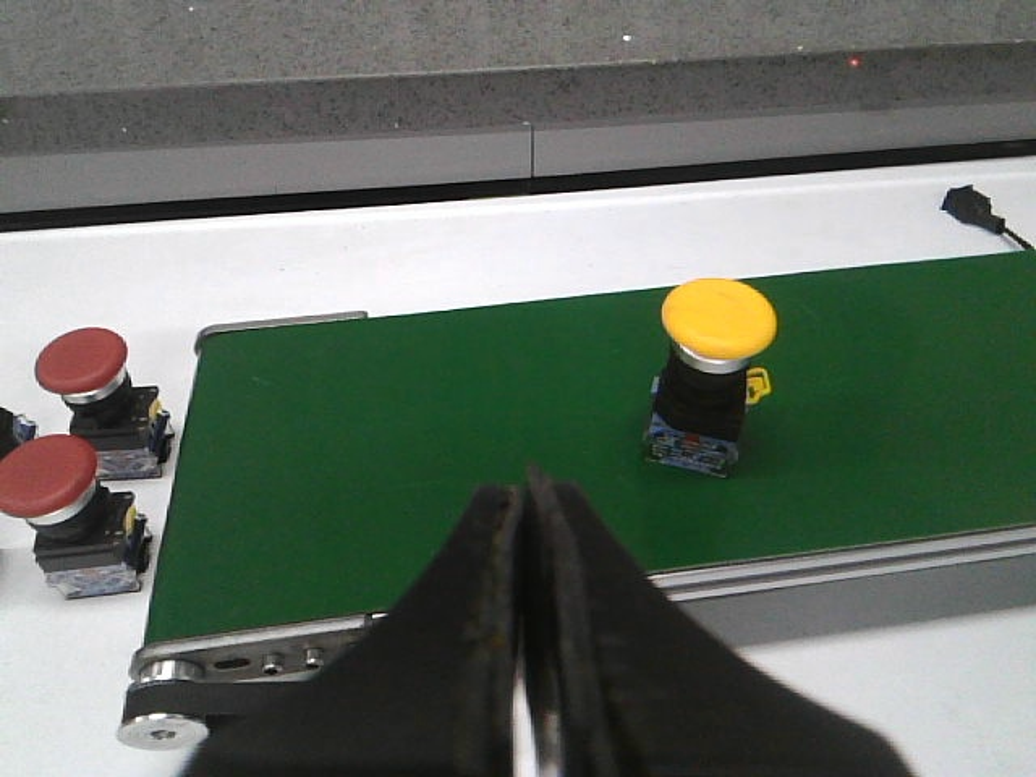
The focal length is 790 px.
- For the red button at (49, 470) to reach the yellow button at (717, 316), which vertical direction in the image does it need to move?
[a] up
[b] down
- a
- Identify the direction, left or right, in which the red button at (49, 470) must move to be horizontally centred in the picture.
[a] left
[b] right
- b
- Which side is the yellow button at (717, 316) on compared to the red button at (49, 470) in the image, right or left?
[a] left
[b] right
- b
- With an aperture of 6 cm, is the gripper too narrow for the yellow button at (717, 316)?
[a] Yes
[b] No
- b
